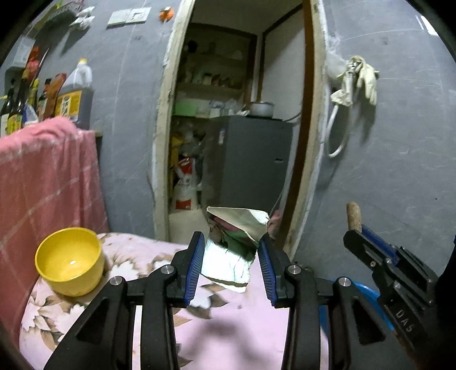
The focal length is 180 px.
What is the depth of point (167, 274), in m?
0.074
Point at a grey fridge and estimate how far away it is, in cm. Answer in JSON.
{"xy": [246, 153], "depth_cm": 106.7}
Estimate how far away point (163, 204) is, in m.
0.666
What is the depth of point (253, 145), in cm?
106.7
